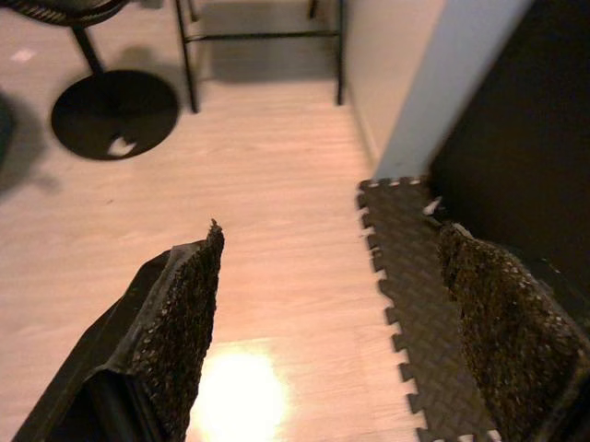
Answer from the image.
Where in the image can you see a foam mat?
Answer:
(419, 286)
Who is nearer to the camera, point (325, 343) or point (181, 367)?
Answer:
point (181, 367)
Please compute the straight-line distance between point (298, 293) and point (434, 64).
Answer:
513 mm
